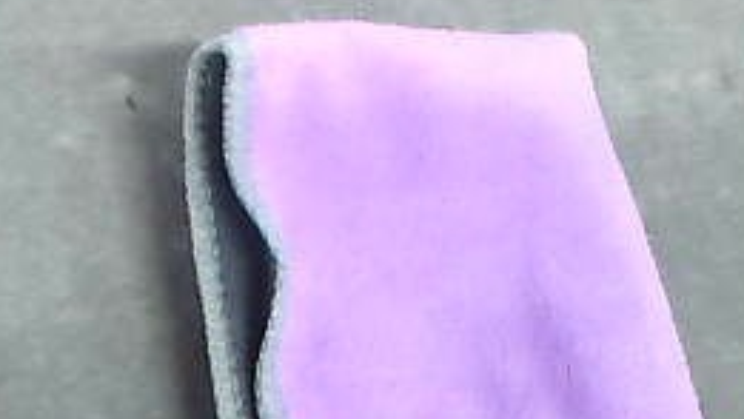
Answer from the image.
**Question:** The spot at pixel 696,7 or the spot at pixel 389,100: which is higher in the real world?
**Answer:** The spot at pixel 389,100.

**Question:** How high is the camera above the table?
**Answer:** Roughly 0.277 metres.

